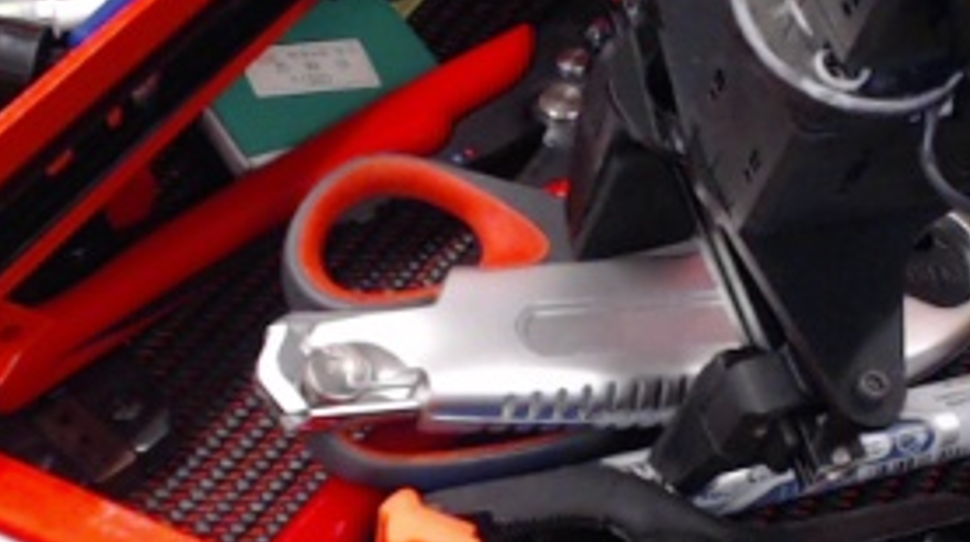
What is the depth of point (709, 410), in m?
0.37
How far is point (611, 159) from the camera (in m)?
0.39
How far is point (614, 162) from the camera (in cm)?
39.5
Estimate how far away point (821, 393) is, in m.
0.35
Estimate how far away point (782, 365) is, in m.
0.36
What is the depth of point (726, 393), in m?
0.36
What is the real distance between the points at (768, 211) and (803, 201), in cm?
0.6
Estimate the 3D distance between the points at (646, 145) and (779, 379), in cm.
6.2
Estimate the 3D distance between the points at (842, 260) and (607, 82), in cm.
5.9
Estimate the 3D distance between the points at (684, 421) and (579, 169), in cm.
5.7
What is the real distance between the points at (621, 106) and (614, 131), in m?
0.008
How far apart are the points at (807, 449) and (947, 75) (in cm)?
7.1
